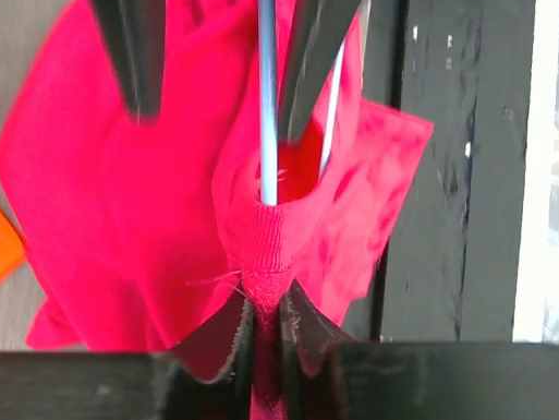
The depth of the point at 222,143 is 27.6 cm.
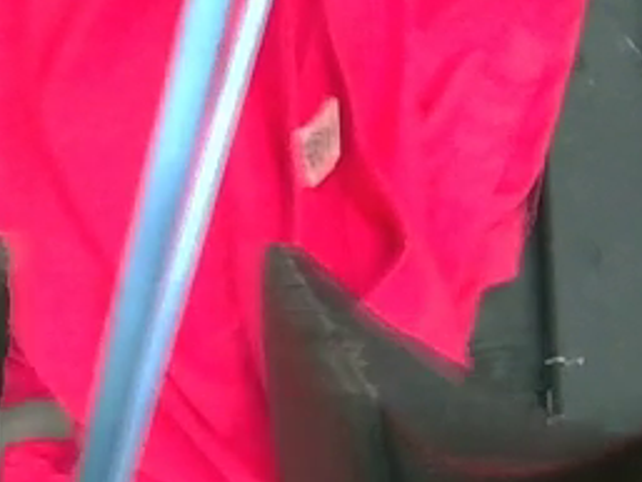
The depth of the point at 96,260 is 37.1 cm.
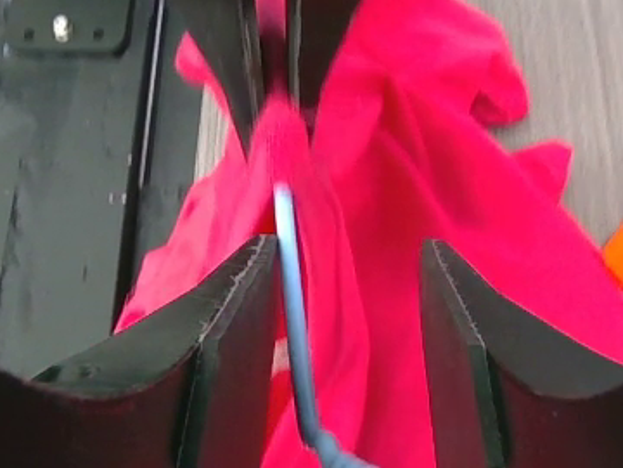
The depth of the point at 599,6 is 38.2 cm.
